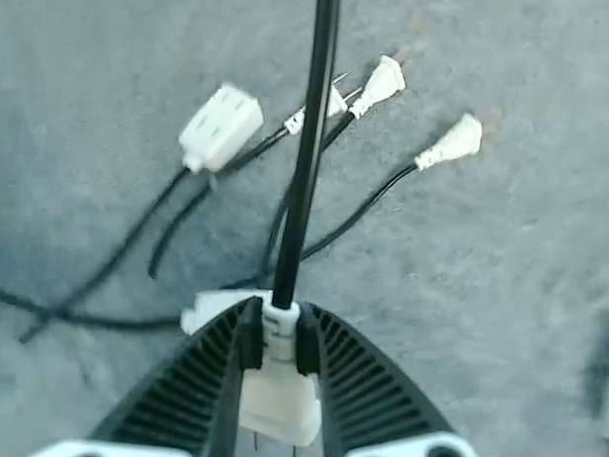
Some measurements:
viewer distance to the loose plug seen at (458, 140) = 25.5 cm
the carpet seen at (497, 290) depth (from camera) = 22.7 cm
distance from camera to point (485, 350) = 21.7 cm
depth at point (18, 308) = 26.3 cm
